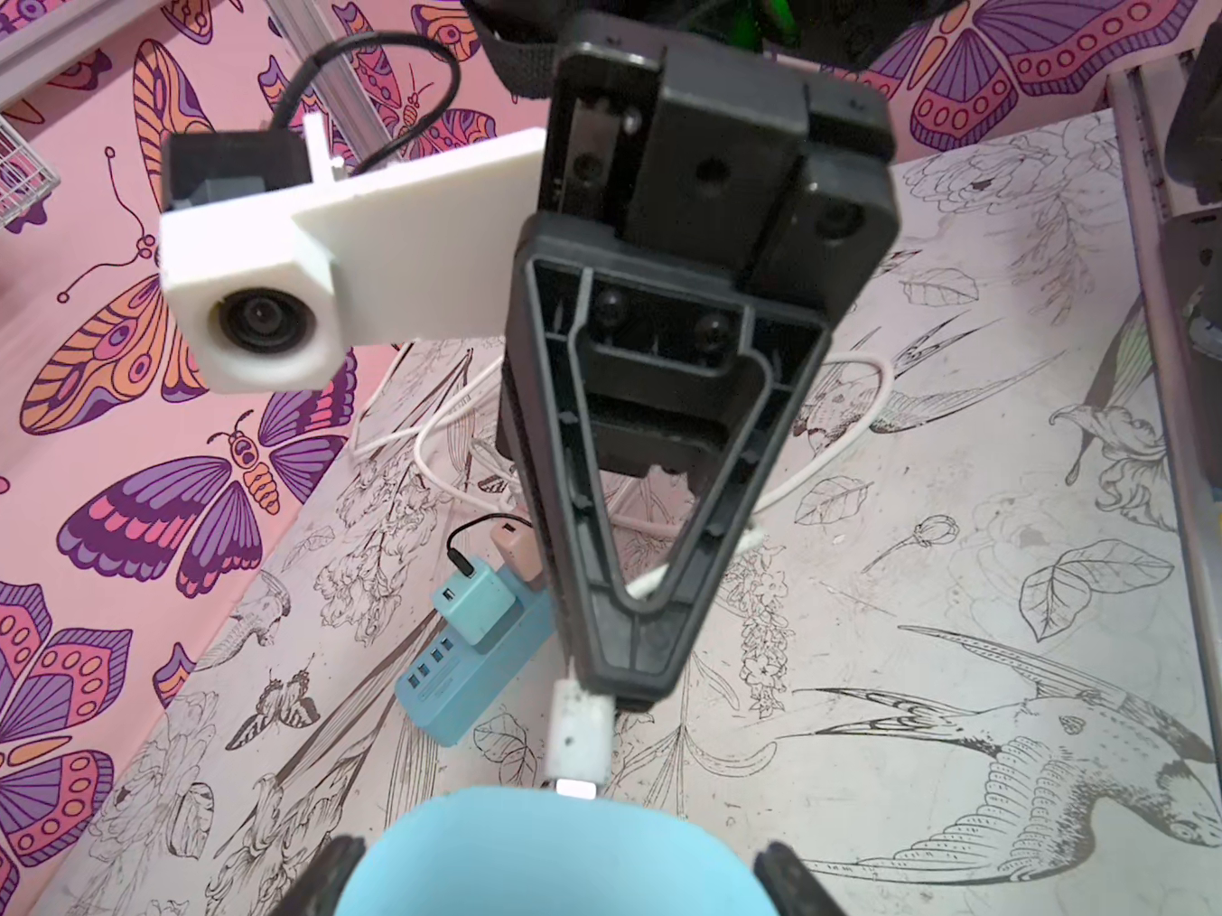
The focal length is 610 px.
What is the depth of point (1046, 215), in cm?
44.2
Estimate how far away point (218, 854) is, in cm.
43.6
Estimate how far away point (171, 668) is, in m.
0.608
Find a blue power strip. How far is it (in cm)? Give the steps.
Pixel: (454, 679)
Endpoints: (446, 628), (508, 682)
Span in the image = √((508 - 446)² + (682 - 628)²) = 82 px
Actual span ≈ 5.5 cm
Depth = focal length · actual span / span in the image = 610 · 5.5 / 82 = 40.9 cm
